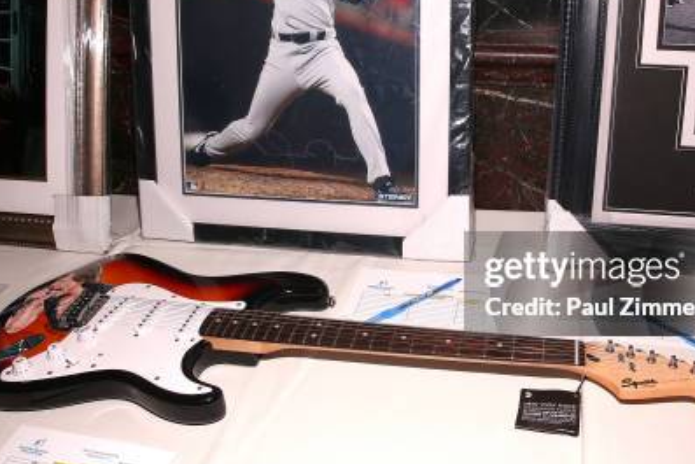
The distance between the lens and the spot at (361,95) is 132.8 cm.
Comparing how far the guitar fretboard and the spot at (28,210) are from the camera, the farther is the spot at (28,210).
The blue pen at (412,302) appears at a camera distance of 121.9 cm.
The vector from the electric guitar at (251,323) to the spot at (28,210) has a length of 50.9 cm.
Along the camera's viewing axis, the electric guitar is 111.6 cm out.
